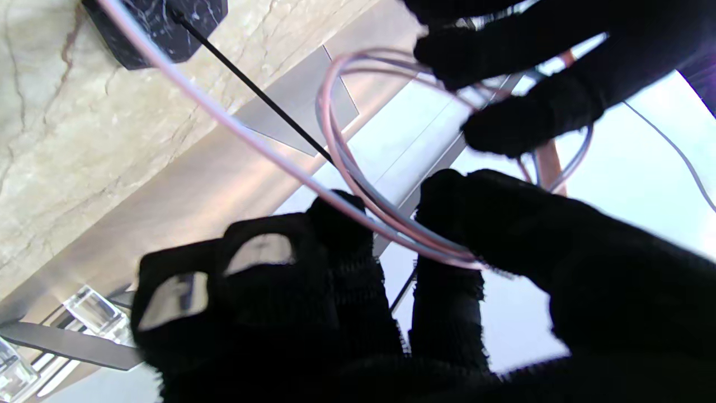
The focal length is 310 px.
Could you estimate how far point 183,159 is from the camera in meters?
0.408

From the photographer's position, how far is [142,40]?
0.193 metres

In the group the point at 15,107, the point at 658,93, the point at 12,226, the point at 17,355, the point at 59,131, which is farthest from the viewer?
the point at 658,93

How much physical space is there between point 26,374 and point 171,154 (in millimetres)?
300

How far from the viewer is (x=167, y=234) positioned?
1.348 ft

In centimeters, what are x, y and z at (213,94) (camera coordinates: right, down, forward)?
(-16.1, -11.9, 33.9)

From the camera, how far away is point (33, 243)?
0.285 metres

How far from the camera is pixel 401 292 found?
1.673 ft

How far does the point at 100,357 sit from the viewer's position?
362 millimetres

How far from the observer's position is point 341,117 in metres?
0.532

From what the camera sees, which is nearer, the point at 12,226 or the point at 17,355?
the point at 12,226

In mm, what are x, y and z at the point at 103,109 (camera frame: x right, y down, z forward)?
(-195, -71, 232)

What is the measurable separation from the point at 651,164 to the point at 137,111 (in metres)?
1.160

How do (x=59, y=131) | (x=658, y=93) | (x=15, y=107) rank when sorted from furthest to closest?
(x=658, y=93), (x=59, y=131), (x=15, y=107)

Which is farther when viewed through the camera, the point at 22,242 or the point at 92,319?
the point at 92,319

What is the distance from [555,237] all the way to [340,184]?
0.462 meters

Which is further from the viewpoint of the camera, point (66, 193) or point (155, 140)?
point (155, 140)

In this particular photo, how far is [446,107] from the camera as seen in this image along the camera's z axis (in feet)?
2.072

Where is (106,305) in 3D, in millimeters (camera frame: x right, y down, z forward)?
(-311, 129, 374)

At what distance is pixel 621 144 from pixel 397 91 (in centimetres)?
67.0

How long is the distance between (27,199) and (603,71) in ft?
1.227

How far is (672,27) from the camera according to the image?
90 millimetres

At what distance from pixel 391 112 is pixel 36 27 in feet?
1.610
